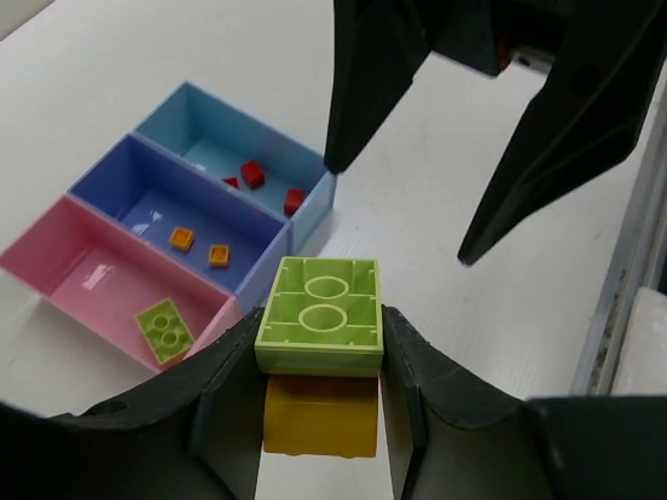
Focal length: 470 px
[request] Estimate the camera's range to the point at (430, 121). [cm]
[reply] 53.7 centimeters
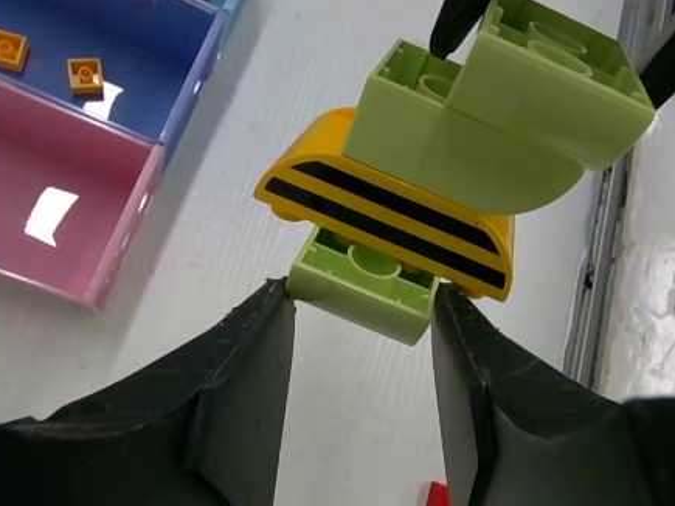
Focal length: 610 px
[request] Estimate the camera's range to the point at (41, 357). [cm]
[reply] 31.0 centimeters
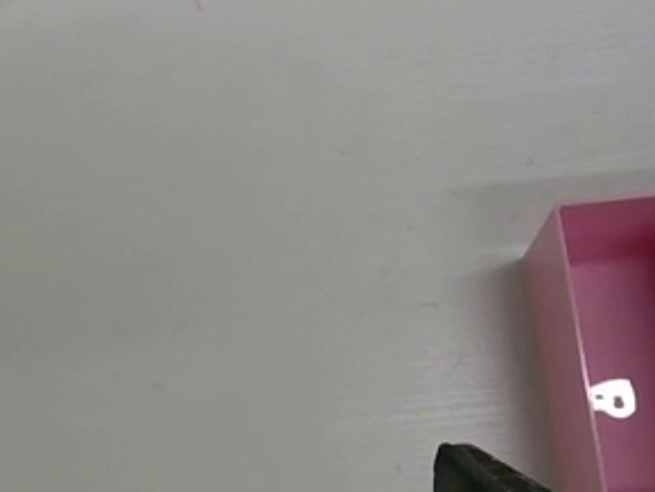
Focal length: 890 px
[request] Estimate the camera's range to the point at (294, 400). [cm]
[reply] 45.7 centimeters
